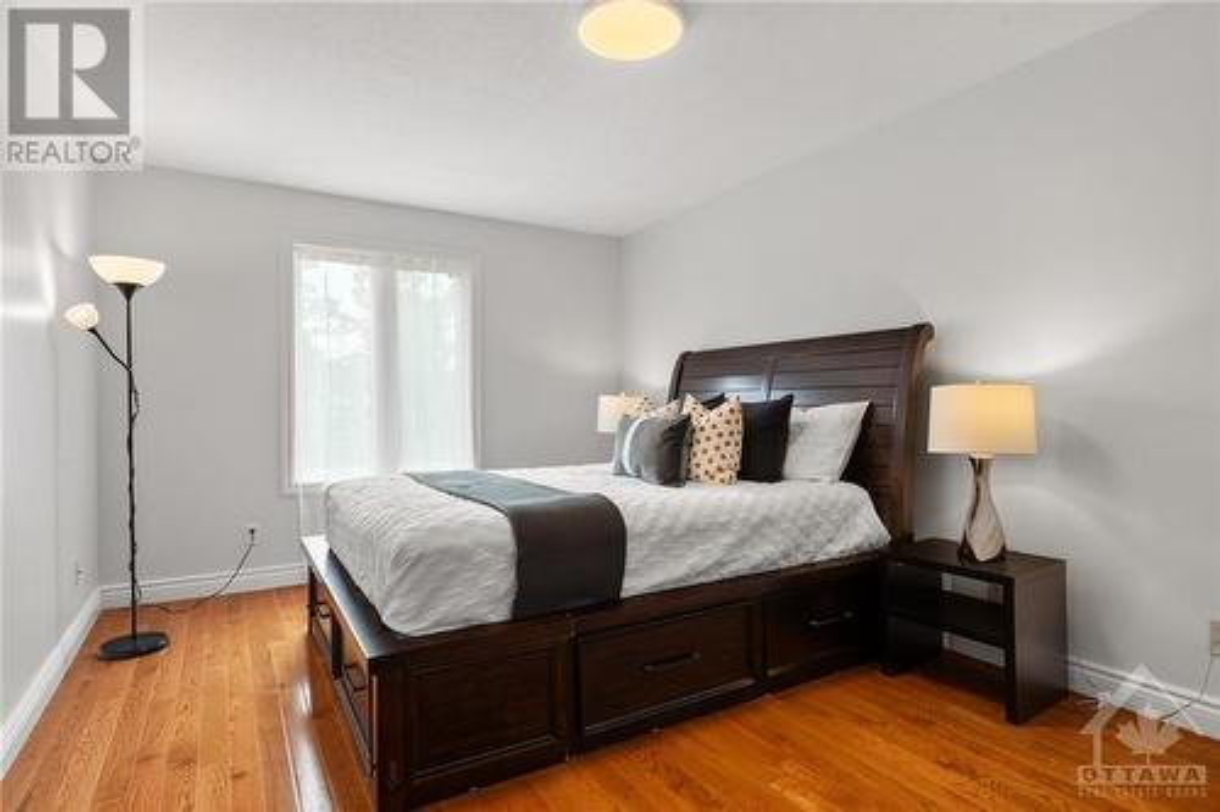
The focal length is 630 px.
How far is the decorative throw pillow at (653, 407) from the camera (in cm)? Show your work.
Edge pixels: (630, 413), (683, 413)
True span: about 28.7 cm
Span in the image = 683 - 630 = 53 px
Distance = focal length * true span / span in the image = 630 * 28.7 / 53 = 341.2 cm
